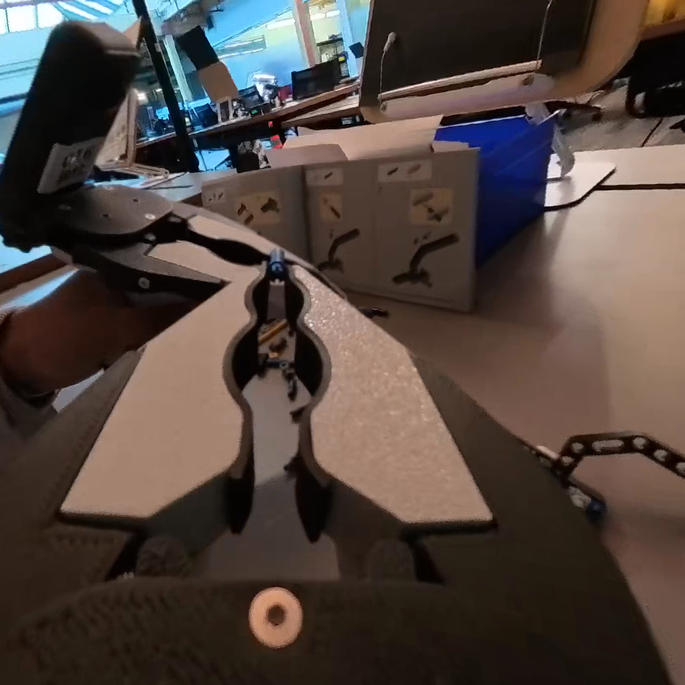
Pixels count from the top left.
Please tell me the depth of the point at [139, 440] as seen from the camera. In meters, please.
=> roughly 0.073 m
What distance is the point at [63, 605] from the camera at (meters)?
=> roughly 0.050 m
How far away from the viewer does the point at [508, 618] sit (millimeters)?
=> roughly 56 mm
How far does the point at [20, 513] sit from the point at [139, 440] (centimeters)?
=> roughly 1.9 cm
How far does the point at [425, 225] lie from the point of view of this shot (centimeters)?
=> roughly 38.0 cm
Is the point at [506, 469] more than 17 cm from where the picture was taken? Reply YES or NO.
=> NO
